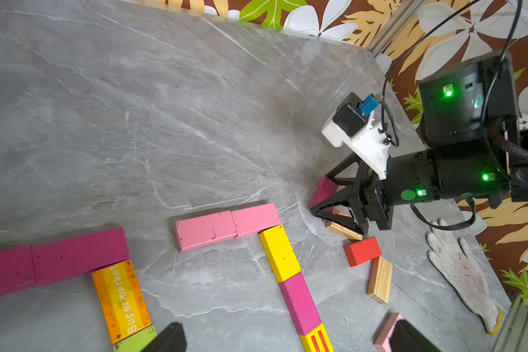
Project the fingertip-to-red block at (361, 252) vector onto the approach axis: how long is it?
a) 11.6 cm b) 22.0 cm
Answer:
b
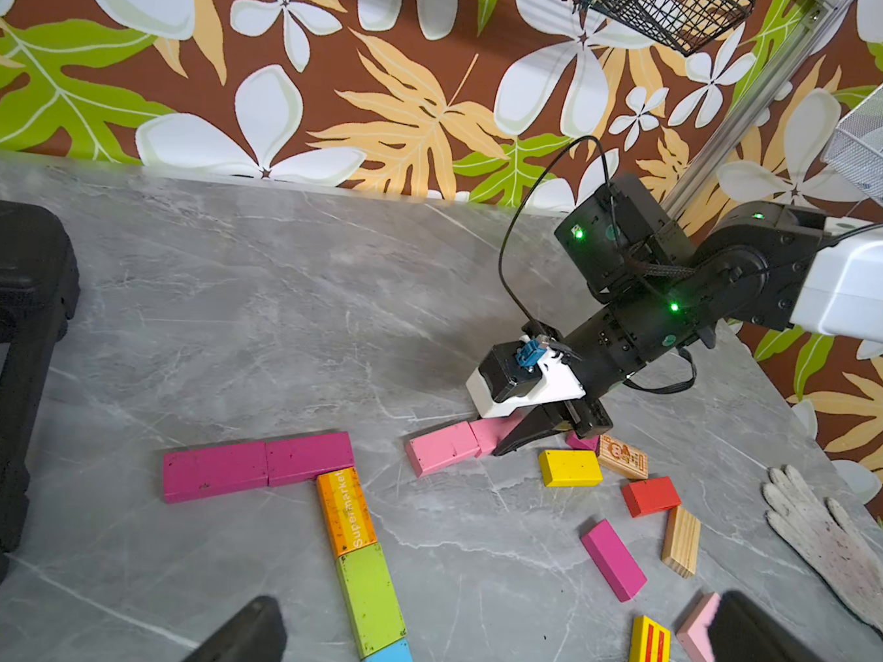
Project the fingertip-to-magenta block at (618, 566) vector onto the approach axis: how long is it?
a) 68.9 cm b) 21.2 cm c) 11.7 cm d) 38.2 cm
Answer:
b
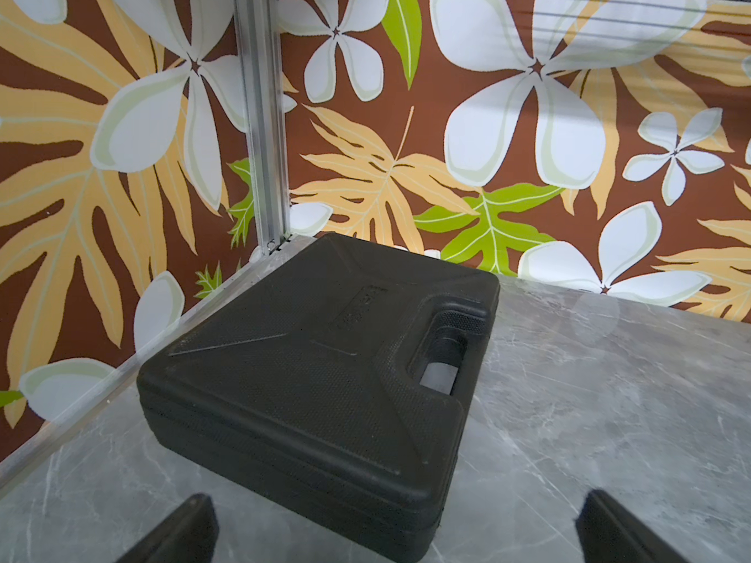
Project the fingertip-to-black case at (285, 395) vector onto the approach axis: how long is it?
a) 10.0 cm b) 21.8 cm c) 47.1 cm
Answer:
a
